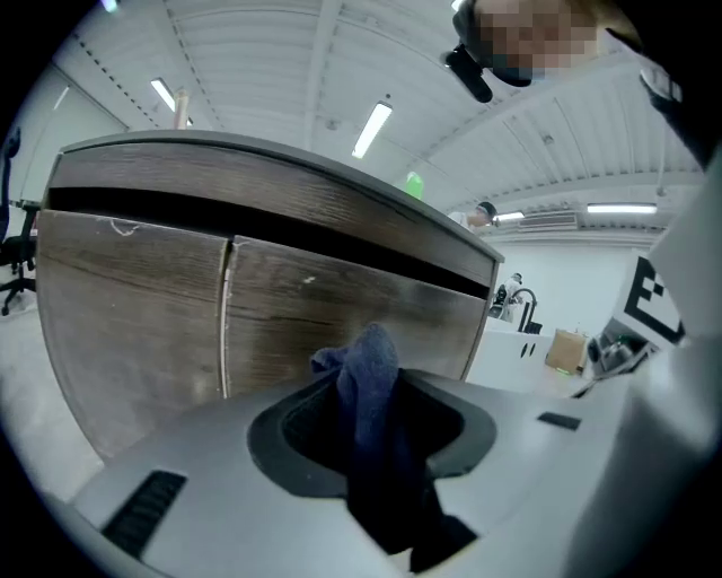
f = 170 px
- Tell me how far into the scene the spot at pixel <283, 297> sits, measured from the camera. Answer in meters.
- Roughly 0.148 meters.
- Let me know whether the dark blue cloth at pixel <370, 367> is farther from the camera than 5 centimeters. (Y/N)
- Y.
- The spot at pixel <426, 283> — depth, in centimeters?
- Roughly 20.7 centimeters.
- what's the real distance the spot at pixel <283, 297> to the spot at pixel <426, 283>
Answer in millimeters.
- Roughly 165 millimeters.
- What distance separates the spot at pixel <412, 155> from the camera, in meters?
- Roughly 2.496 meters.
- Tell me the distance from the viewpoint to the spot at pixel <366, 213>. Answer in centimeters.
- Roughly 16.0 centimeters.
